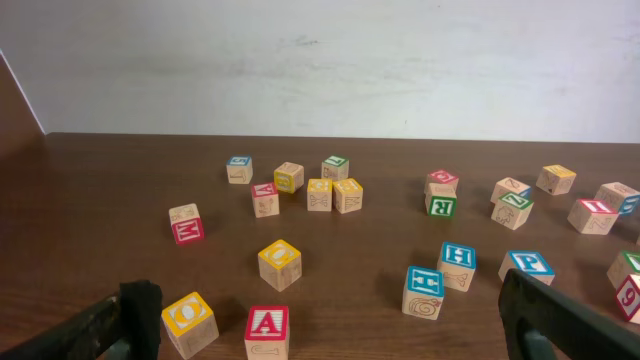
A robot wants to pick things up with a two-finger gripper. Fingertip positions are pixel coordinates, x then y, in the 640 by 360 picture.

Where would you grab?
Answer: [[245, 209], [285, 202]]

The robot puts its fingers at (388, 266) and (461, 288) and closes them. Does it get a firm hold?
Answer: No

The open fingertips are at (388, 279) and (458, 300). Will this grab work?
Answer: Yes

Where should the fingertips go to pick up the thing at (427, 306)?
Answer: [[391, 292], [451, 306]]

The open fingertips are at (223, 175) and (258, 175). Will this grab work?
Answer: Yes

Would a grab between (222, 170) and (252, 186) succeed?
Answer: Yes

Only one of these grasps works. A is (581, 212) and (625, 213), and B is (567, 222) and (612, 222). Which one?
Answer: B

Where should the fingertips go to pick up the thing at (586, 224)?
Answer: [[566, 212], [588, 232]]

